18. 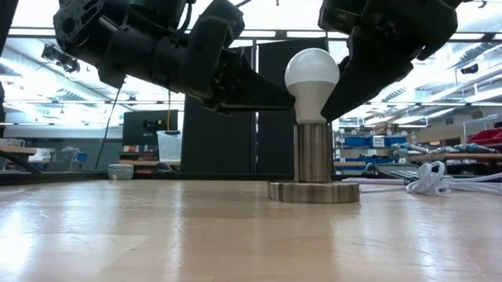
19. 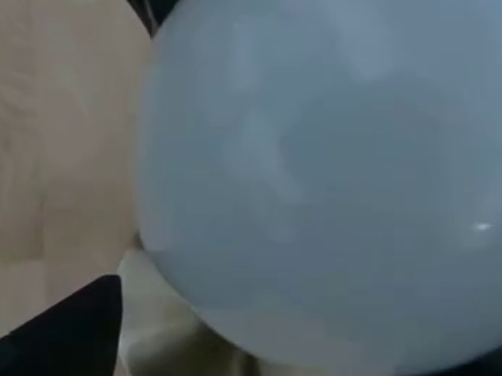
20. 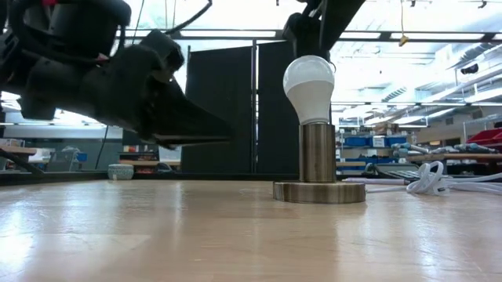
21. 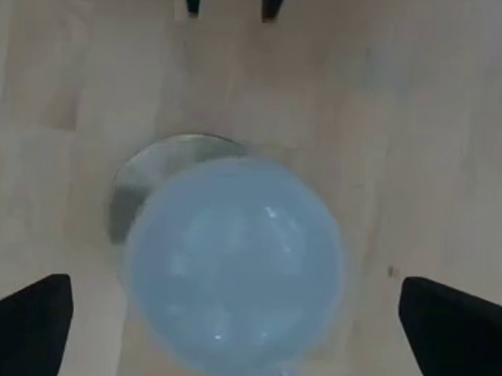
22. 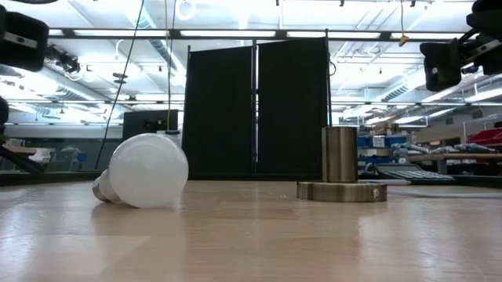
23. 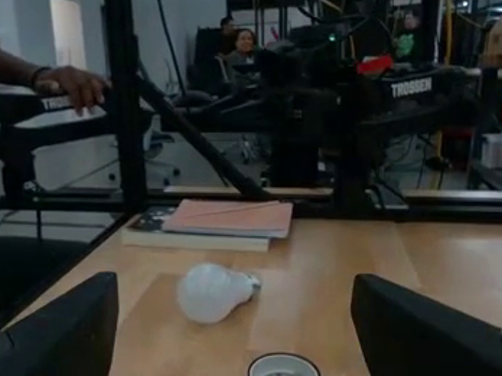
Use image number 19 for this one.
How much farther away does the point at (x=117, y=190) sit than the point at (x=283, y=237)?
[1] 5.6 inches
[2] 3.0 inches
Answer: [1]
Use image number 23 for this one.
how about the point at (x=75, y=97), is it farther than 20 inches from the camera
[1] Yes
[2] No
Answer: [1]
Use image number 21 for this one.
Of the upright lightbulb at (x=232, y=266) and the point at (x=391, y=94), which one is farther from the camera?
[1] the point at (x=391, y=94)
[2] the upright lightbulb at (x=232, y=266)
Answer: [1]
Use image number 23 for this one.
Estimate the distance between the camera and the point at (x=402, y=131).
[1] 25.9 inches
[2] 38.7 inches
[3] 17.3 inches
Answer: [1]
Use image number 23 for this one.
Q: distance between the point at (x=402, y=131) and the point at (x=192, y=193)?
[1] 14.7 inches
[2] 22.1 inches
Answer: [1]
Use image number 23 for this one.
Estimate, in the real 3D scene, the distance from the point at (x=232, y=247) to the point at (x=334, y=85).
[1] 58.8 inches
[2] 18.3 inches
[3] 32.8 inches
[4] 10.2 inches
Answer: [4]
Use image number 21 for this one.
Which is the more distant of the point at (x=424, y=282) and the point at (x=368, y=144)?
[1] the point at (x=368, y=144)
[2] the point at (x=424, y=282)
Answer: [1]
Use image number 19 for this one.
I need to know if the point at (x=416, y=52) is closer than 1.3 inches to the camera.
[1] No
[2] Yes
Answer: [1]
